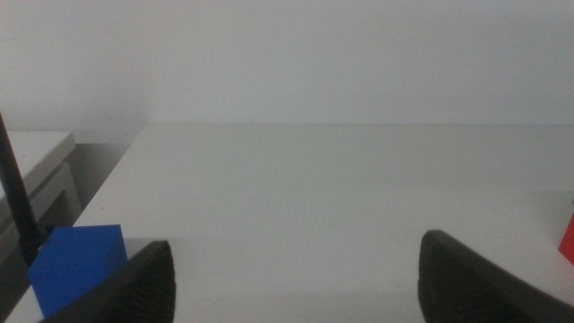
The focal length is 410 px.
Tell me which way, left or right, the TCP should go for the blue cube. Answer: Left.
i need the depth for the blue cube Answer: 30.5 cm.
